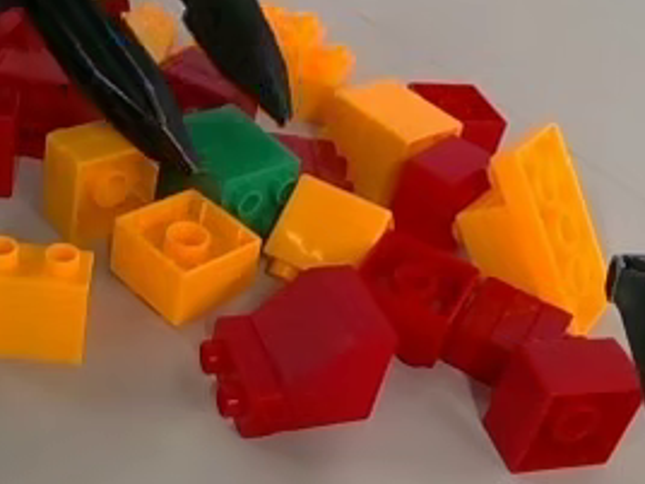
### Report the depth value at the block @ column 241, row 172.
284 mm.

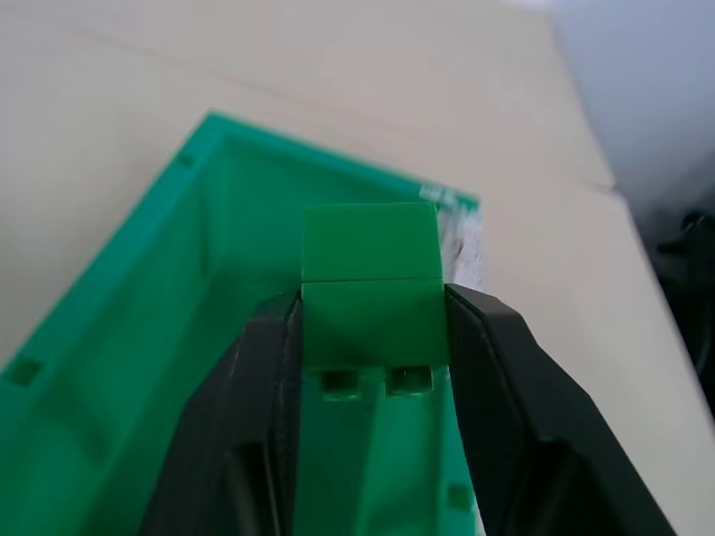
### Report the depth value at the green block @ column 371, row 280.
96 mm.

